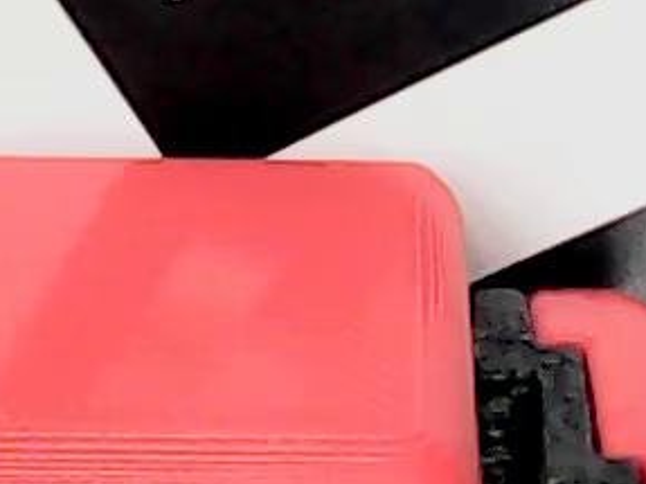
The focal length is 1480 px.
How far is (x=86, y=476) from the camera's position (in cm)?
9.0

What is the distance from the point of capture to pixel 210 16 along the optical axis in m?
0.115

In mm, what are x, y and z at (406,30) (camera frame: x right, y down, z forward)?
(6, -16, 115)

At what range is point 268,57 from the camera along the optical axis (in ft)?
0.380

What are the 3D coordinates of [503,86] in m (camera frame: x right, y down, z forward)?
(0.014, -0.012, 0.117)

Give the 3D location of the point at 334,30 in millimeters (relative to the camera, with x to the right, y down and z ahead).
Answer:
(1, -16, 115)

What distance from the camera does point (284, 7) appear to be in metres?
0.114

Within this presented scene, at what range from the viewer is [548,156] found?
0.119 metres

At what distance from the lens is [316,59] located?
0.116 m

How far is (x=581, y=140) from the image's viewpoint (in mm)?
118

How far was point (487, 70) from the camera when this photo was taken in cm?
11.6

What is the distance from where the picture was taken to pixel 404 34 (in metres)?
0.115
